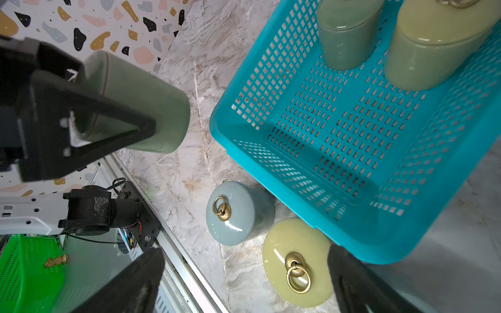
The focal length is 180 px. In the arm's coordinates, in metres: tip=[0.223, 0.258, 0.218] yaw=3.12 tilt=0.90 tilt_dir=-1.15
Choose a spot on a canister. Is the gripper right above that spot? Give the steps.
Canister: at (347, 18)
Where the gripper would land: (297, 237)
Gap right in the picture ≈ 0.085 m
Gap up in the picture ≈ 0.240 m
Picture right, in the arm's axes = (cos(yaw), sin(yaw)) = (cos(3.12), sin(3.12)) = (-1.000, 0.022)
Picture up, in the arm's axes = (-sin(yaw), cos(yaw)) = (-0.022, -1.000)
Move = gap right × picture right + gap up × picture up = 0.085 × (-1.000, 0.022) + 0.240 × (-0.022, -1.000) = (-0.090, -0.238) m
New position = tip + move = (0.223, 0.258) + (-0.090, -0.238) = (0.133, 0.020) m
Distance to move = √((-0.090)² + (-0.238)²) = 0.254 m
Lined up (within 0.02 m)? 0.254 ≥ 0.02, so no
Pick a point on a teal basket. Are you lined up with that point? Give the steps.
Teal basket: at (364, 152)
Where the gripper would land: (297, 237)
Gap right in the picture ≈ 0.084 m
Gap up in the picture ≈ 0.103 m
Picture right, in the arm's axes = (cos(yaw), sin(yaw)) = (cos(3.12), sin(3.12)) = (-1.000, 0.022)
Picture up, in the arm's axes = (-sin(yaw), cos(yaw)) = (-0.022, -1.000)
Move = gap right × picture right + gap up × picture up = 0.084 × (-1.000, 0.022) + 0.103 × (-0.022, -1.000) = (-0.086, -0.101) m
New position = tip + move = (0.223, 0.258) + (-0.086, -0.101) = (0.137, 0.157) m
Distance to move = √((-0.086)² + (-0.101)²) = 0.133 m
Lined up (within 0.02 m)? 0.133 ≥ 0.02, so no
